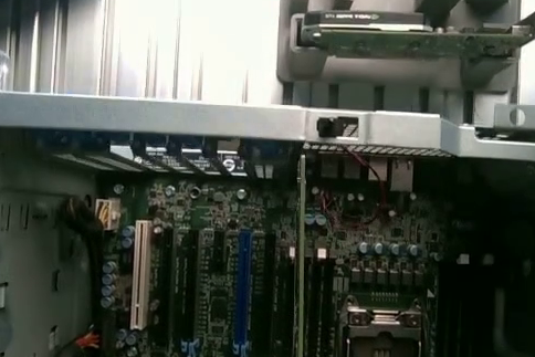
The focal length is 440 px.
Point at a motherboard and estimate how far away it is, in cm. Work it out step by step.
Location: (217, 327)
Edge pixels: (108, 315), (435, 284)
Span in pixels = sqrt((435 - 108)^2 + (315 - 284)^2) = 328 px
Real span ≈ 26.9 cm
Distance from the camera = focal length * real span / span in pixels = 440 * 26.9 / 328 = 36.1 cm
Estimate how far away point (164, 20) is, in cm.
36.9
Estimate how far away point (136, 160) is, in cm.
29.0
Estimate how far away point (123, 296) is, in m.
0.35
